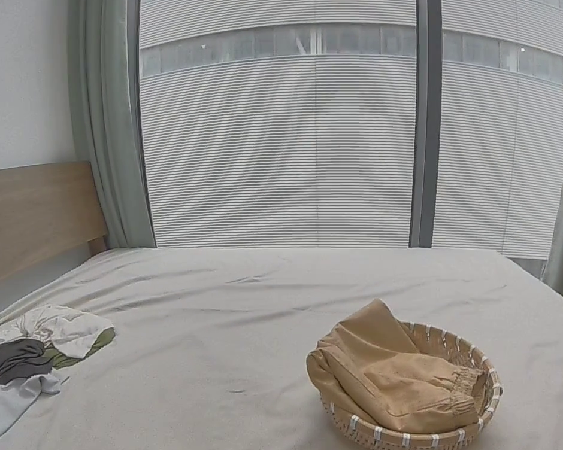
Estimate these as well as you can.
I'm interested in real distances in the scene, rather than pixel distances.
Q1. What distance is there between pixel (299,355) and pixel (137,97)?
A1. around 155.9cm

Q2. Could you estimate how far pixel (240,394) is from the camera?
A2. around 46.3cm

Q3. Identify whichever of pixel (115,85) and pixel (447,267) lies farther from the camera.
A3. pixel (115,85)

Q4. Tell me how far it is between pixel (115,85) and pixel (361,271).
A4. around 139.3cm

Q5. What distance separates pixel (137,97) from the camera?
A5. around 155.3cm

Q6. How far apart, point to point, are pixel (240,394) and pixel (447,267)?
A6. around 89.8cm

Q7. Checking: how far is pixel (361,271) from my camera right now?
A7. around 102.7cm

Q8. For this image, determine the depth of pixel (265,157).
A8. around 153.1cm

